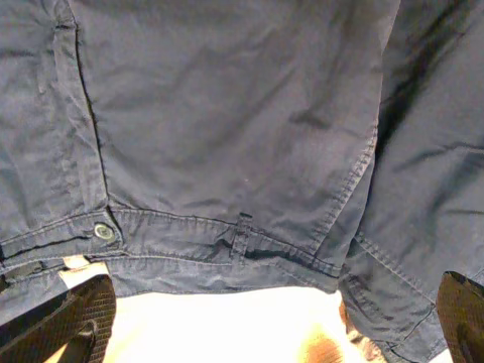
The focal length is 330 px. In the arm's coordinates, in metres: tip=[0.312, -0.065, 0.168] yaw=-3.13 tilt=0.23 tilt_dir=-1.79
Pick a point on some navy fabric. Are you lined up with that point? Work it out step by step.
Navy fabric: pixel (338, 144)
Going straight down, the gripper lands at: (263, 178)
Error right in the picture ~ 0.060 m
Error up in the picture ~ 0.028 m
Picture right, in the arm's axes = (cos(yaw), sin(yaw)) = (cos(-3.13), sin(-3.13)) = (-1.000, -0.012)
Picture up, in the arm's axes = (-sin(yaw), cos(yaw)) = (0.012, -1.000)
Move = error right * picture right + error up * picture up = 0.060 * (-1.000, -0.012) + 0.028 * (0.012, -1.000) = (-0.060, -0.029) m
Target = tip + move = (0.312, -0.065) + (-0.060, -0.029) = (0.252, -0.094) m
Distance to move = sqrt((-0.060)**2 + (-0.029)**2) = 0.067 m
Lined up (within 0.02 m)? 0.067 >= 0.02, so no
